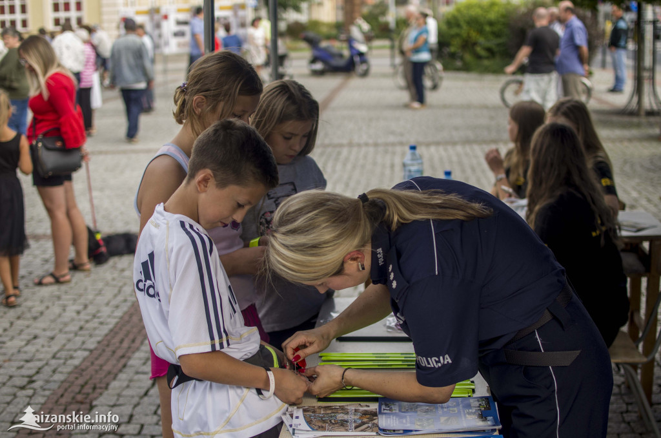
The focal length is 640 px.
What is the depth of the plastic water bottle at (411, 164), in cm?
381.6
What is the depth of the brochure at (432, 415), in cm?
178.6
